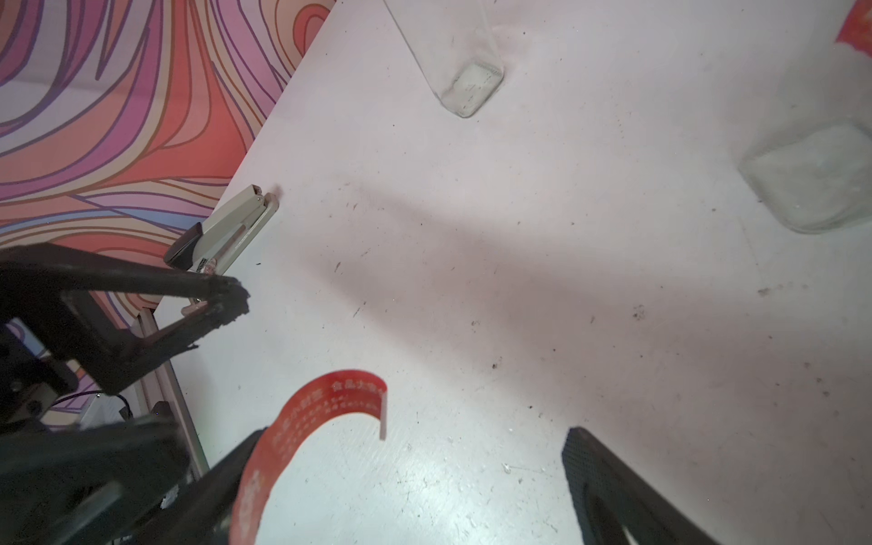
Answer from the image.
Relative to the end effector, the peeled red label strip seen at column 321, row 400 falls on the left.
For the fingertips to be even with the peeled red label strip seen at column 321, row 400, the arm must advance 1.7cm.
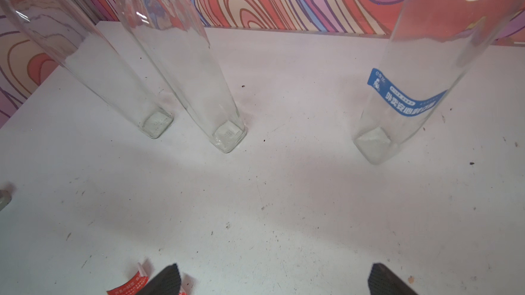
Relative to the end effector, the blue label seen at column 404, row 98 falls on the right.
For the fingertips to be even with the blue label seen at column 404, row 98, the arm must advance 12.5cm.
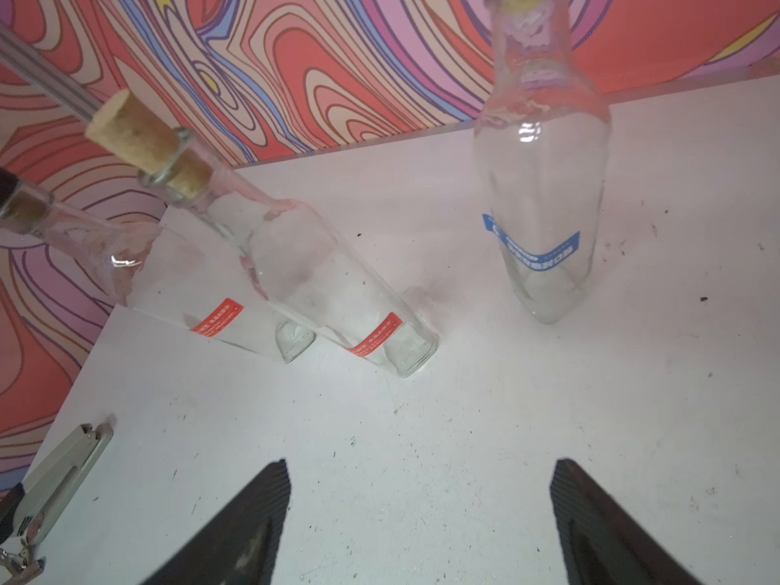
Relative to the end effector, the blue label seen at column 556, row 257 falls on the right.
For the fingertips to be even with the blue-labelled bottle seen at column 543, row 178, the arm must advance 10.7cm.
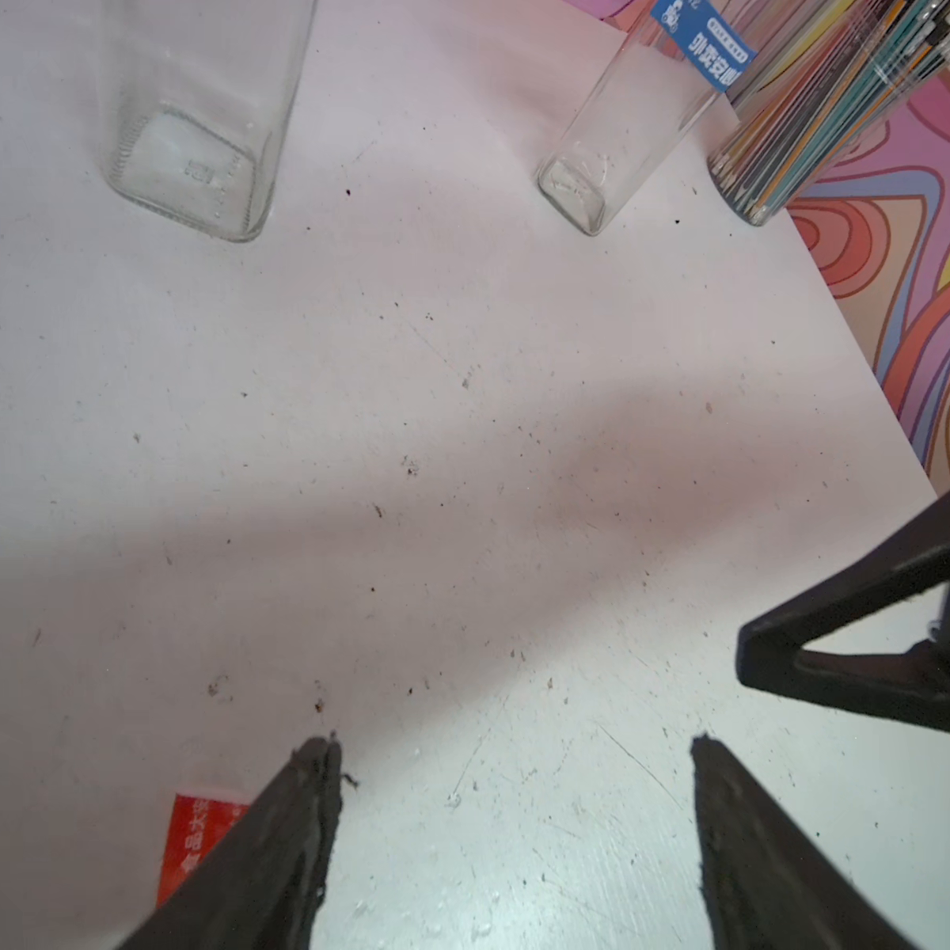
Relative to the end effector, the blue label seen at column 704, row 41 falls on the right.
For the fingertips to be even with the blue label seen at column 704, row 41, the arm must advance 25.4cm.
